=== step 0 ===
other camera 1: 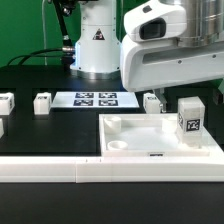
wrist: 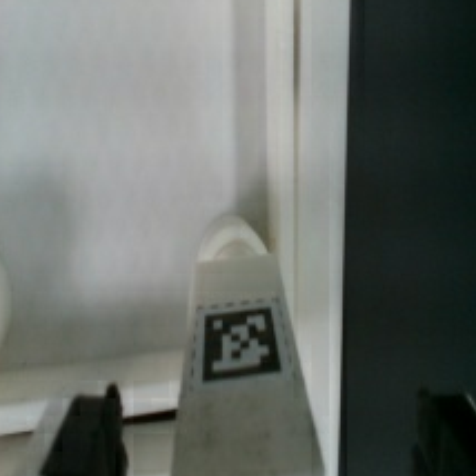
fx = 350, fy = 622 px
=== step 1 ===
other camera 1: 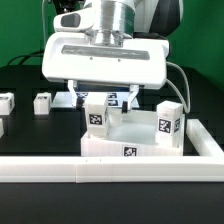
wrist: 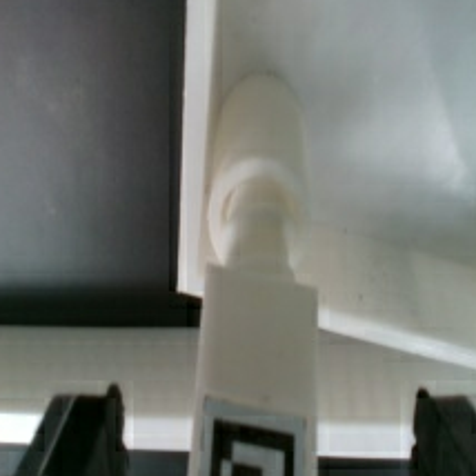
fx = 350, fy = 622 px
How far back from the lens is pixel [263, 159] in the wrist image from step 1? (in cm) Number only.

10.1

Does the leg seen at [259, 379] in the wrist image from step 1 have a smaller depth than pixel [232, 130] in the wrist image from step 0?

yes

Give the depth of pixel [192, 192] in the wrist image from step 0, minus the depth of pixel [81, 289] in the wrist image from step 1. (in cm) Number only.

-2.5

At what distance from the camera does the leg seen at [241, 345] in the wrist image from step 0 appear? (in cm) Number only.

9.3

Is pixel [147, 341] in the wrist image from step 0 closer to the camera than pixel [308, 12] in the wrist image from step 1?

no

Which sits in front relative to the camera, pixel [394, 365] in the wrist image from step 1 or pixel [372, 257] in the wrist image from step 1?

pixel [372, 257] in the wrist image from step 1

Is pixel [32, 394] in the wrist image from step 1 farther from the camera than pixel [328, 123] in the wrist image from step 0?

yes

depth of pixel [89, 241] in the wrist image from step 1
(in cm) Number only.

16.7

